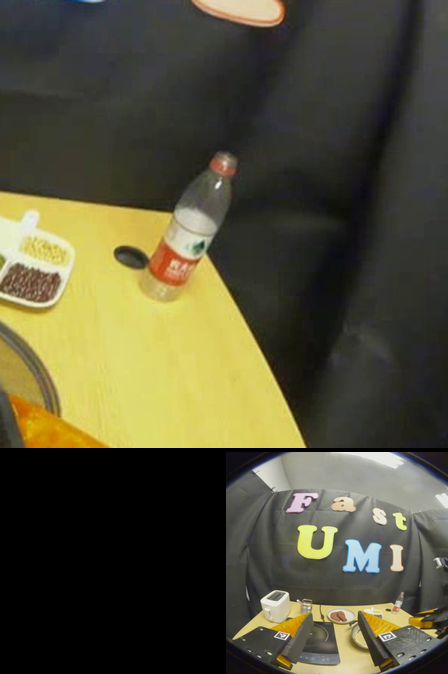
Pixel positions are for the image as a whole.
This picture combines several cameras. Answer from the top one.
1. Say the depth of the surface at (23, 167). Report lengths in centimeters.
73.6 centimeters
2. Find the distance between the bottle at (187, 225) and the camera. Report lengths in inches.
24.2 inches
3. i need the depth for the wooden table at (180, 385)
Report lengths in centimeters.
53.4 centimeters
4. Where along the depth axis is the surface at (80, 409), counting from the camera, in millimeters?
441 millimeters
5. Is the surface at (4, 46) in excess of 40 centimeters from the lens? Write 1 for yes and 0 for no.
1
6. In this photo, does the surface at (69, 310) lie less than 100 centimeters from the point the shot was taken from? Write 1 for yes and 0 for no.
1
